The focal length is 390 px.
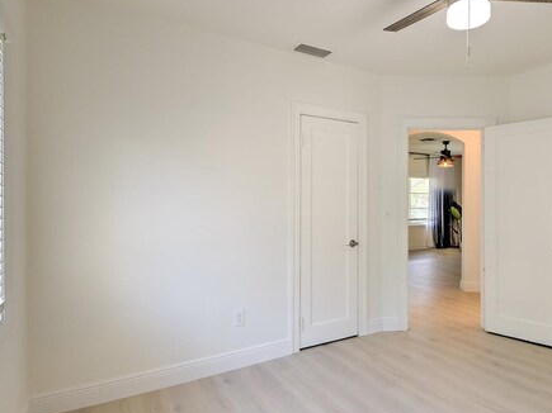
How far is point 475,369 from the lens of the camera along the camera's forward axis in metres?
2.91

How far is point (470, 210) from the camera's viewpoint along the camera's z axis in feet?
18.0

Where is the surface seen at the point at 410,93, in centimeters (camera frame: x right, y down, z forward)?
(135, -114, 380)

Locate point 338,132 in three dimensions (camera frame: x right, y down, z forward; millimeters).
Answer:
(586, -687, 3591)

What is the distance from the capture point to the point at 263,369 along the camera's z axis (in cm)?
310

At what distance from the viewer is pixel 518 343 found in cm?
339

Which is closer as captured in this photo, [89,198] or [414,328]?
[89,198]

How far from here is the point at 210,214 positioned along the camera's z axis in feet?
9.90

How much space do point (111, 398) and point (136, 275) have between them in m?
0.79

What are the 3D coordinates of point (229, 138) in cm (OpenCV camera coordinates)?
(-34, -52, 308)

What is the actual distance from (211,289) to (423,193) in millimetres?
8796

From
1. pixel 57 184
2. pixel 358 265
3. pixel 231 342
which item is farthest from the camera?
pixel 358 265

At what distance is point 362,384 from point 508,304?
5.99 ft

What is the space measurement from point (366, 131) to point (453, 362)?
2.18m

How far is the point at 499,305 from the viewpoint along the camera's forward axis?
3625mm

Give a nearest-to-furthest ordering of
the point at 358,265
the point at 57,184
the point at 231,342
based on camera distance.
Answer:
the point at 57,184
the point at 231,342
the point at 358,265

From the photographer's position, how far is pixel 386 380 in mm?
2799

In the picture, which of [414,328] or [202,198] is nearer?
[202,198]

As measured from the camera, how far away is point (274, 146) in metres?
3.28

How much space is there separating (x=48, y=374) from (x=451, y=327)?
341cm

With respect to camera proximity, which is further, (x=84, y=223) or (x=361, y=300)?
(x=361, y=300)

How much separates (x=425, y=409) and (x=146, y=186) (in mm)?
2320

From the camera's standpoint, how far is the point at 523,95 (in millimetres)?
3609
